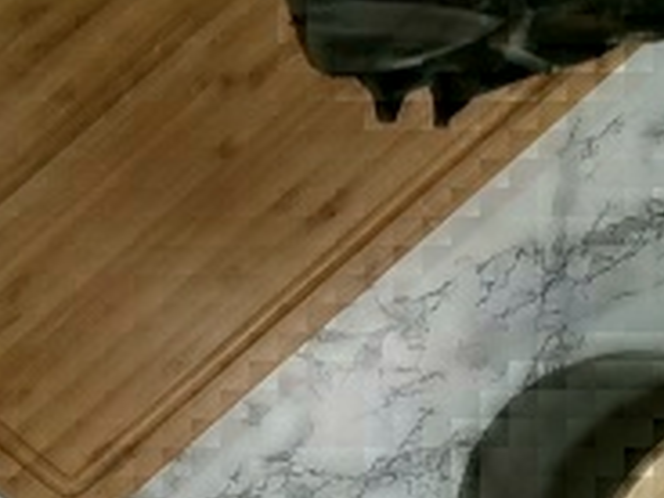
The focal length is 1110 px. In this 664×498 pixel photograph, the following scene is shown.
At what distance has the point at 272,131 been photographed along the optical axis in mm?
492

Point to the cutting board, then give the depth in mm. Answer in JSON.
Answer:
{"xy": [37, 196], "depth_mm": 479}

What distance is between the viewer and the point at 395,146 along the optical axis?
1.629 ft

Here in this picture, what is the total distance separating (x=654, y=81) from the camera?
1.721ft

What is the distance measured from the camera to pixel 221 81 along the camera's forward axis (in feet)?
1.612

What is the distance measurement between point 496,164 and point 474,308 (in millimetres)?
66

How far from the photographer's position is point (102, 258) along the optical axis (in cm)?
48.1

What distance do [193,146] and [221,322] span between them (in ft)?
0.259

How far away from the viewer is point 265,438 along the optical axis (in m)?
0.501

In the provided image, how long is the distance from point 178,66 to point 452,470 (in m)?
0.218

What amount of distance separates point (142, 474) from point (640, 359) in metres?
0.216

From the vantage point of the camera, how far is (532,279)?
20.23 inches

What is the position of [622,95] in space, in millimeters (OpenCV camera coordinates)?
(130, -69, 523)

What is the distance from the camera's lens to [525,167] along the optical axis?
0.518 meters

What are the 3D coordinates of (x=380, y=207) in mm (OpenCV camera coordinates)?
(21, -18, 494)
